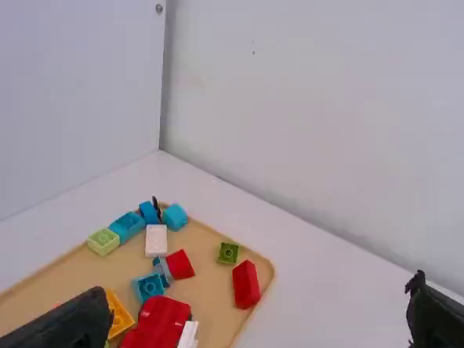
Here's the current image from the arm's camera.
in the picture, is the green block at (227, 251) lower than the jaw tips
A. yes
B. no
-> B
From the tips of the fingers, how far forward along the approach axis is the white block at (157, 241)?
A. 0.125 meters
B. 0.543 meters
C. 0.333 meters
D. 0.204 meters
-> C
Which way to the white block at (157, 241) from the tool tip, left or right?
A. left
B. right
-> A
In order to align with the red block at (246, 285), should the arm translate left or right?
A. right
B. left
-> B
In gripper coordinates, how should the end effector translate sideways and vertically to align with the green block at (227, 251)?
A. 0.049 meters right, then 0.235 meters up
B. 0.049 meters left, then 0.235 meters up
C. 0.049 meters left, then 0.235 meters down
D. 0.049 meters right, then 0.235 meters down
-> C
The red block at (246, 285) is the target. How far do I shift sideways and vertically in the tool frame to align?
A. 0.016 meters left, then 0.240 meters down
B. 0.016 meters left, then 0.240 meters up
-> A
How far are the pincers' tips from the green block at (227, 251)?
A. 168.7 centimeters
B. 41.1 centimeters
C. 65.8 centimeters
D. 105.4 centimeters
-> B
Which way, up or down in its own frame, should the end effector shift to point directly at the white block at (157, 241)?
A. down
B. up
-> A
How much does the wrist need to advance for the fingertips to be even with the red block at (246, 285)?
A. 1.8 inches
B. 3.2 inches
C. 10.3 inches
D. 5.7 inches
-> C
